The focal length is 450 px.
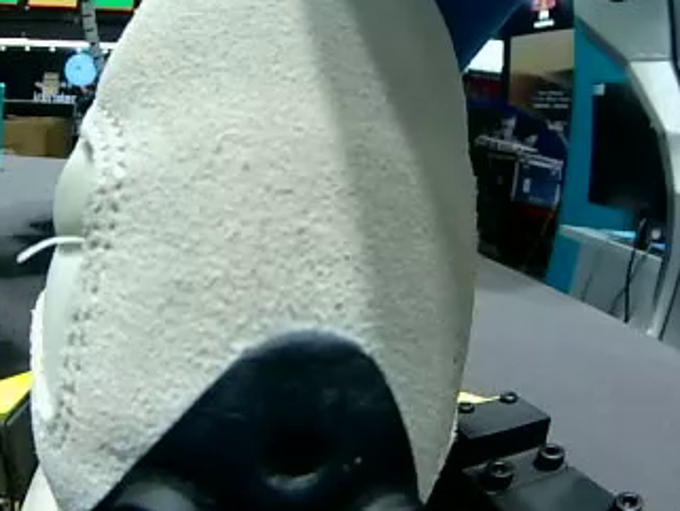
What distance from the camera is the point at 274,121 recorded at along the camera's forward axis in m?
0.05

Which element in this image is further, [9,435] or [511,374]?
[511,374]

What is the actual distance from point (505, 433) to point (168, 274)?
0.216 ft

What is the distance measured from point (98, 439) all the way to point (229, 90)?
4.7 centimetres

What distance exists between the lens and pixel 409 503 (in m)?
0.05

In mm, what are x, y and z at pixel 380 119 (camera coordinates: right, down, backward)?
(6, -18, -58)

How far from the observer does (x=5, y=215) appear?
0.33m

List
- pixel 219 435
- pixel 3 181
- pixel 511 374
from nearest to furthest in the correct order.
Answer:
pixel 219 435, pixel 511 374, pixel 3 181

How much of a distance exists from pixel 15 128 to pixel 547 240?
4404mm

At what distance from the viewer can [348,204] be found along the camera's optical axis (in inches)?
2.15

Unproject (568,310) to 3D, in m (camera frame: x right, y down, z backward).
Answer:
(0.189, 0.047, -0.330)

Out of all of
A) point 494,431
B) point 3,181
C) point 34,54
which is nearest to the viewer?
point 494,431

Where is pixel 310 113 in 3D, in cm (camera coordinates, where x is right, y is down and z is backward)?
(-0.3, -1.8, -5.5)

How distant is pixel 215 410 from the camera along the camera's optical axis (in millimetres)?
46

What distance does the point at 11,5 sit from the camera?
132.08 inches

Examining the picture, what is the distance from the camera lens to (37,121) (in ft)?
8.22

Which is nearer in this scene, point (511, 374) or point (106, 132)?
point (106, 132)

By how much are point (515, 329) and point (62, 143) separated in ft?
12.21

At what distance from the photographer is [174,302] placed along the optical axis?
48 millimetres

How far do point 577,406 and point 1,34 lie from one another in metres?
5.44

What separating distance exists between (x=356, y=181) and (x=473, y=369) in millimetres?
183

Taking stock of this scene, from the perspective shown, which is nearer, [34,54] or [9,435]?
[9,435]

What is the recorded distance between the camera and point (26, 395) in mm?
75
